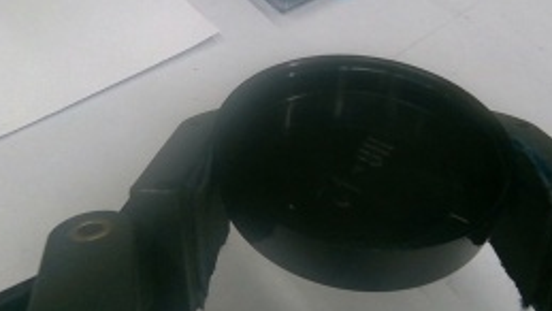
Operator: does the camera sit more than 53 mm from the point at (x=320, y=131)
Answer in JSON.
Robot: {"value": true}
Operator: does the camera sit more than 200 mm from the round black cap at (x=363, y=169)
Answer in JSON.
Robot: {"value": false}
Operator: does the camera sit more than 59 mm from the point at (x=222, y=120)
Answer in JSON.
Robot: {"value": true}
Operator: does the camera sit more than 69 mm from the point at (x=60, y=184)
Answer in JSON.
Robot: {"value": true}
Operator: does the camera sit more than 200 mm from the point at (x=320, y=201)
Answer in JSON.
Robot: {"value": false}
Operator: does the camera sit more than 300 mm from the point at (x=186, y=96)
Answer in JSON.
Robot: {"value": false}
